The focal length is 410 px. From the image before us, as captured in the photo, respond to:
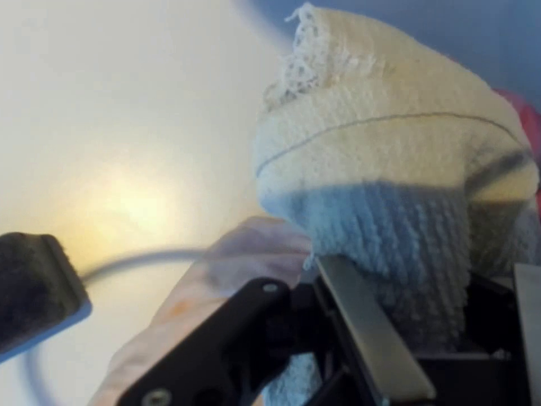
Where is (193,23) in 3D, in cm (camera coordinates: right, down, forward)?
(-4.7, -11.0, 25.8)

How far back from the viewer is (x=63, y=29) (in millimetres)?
246

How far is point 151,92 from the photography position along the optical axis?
25.2 centimetres

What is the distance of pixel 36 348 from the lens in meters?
0.24

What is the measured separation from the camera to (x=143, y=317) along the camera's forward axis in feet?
0.82

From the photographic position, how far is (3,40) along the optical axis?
24.3 centimetres

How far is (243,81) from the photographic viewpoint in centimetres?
26.1

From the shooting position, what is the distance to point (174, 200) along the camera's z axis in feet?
0.83

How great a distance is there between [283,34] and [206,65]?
0.05 metres

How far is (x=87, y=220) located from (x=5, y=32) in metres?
0.11

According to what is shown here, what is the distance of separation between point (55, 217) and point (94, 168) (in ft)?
0.11

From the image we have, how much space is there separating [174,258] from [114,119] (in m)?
0.09

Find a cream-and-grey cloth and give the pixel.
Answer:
(391, 140)

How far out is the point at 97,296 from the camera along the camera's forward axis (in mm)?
247

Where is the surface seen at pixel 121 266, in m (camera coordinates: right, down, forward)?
(-0.086, 0.037, 0.248)
